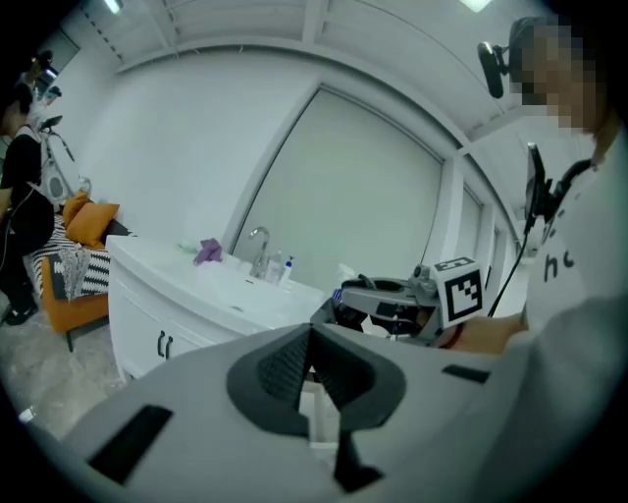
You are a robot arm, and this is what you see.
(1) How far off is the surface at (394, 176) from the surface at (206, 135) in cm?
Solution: 154 centimeters.
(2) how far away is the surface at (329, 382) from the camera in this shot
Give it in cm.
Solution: 8 centimeters.
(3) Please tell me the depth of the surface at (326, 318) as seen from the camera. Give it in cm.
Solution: 24 centimeters.
